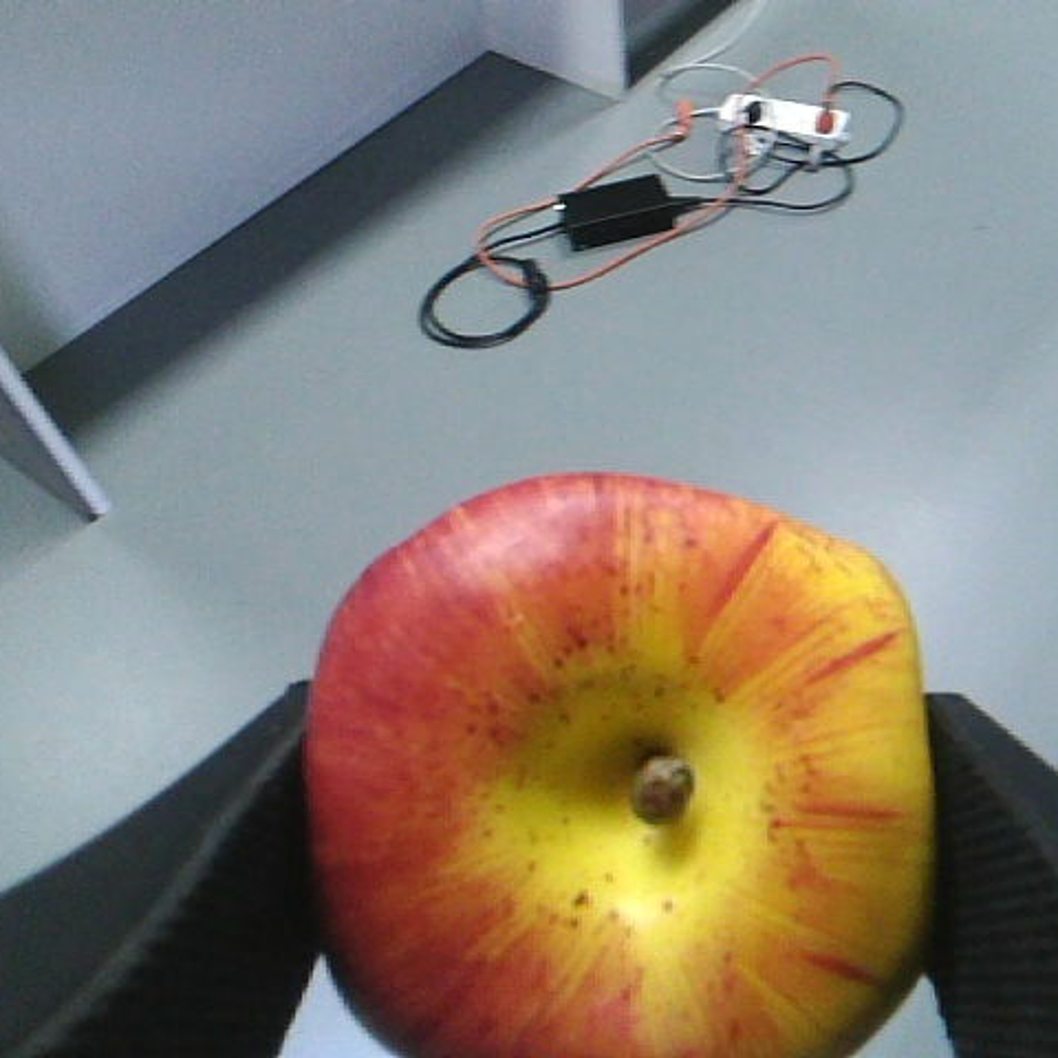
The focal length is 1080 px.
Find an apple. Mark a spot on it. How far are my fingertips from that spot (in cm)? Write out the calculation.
Where the fingertips would meet: pixel (634, 766), depth ≈ 12.0 cm
Apple: pixel (620, 772), depth ≈ 10.3 cm
Forward = object depth − fingertip depth = 10.3 − 12.0 = -1.7 cm
Right of the fingertips ≈ -0.1 cm
Down from the fingertips ≈ -0.4 cm
Total distance = √(forward² + right² + down²) = √((-1.7)² + (-0.1)² + (-0.4)²) = 1.7 cm
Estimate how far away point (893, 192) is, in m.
1.800
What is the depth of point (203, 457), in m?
1.492
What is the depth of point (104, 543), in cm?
141.0
